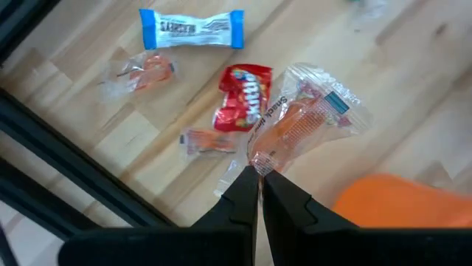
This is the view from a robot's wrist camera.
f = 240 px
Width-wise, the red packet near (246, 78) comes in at 4 centimeters.
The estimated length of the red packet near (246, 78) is 6 centimeters.
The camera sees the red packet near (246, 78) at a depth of 22 centimeters.
